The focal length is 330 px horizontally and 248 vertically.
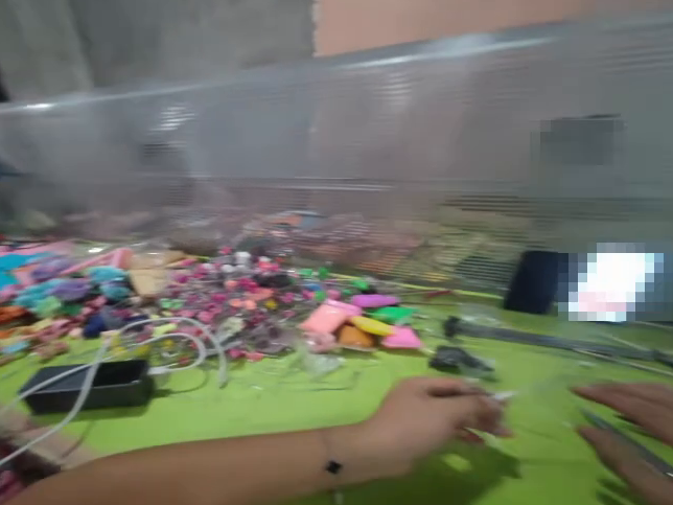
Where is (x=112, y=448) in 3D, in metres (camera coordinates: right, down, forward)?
(-0.224, 0.262, 0.266)

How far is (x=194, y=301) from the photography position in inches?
19.29

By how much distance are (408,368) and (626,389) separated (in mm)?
221

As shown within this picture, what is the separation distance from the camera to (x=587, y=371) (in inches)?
18.89

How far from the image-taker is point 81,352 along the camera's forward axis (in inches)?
16.48

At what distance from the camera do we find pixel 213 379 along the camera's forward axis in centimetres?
38.4

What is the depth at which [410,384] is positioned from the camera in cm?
30.7

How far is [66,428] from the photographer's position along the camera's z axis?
282 millimetres

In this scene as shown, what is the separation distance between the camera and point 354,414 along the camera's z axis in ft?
1.14

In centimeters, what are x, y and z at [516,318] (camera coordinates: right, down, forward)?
(31.2, 16.0, 63.4)

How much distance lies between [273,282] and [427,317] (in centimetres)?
27.9

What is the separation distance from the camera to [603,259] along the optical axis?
27.56 inches

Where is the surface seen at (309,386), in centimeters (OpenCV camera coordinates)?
(-3.4, 22.4, 38.9)

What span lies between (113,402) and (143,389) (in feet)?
0.13

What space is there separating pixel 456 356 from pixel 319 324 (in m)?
0.20

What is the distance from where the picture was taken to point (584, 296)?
69.7cm

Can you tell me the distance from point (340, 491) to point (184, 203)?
1.49 metres

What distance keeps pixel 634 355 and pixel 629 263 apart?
0.753 ft
